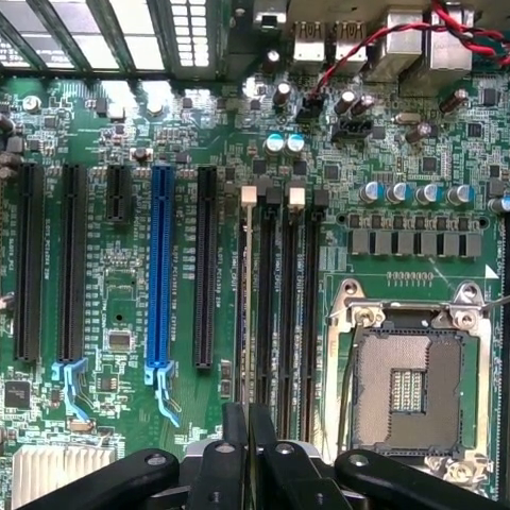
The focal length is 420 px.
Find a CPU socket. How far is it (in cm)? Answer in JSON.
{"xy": [410, 388], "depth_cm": 19.3}
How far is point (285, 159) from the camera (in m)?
0.196
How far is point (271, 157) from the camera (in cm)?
19.6
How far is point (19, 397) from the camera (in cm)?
19.5
